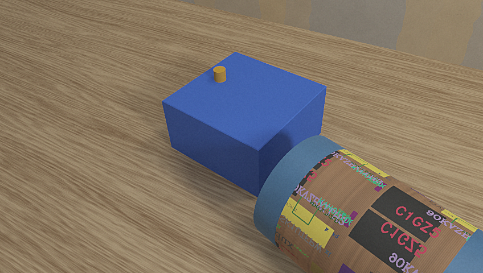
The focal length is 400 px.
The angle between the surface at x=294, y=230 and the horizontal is 68°.
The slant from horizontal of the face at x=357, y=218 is 28°.
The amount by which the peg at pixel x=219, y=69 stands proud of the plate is 0.8cm.
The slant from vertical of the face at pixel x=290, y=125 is 0°.
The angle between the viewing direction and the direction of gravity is 48°.
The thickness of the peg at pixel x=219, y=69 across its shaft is 0.8cm.
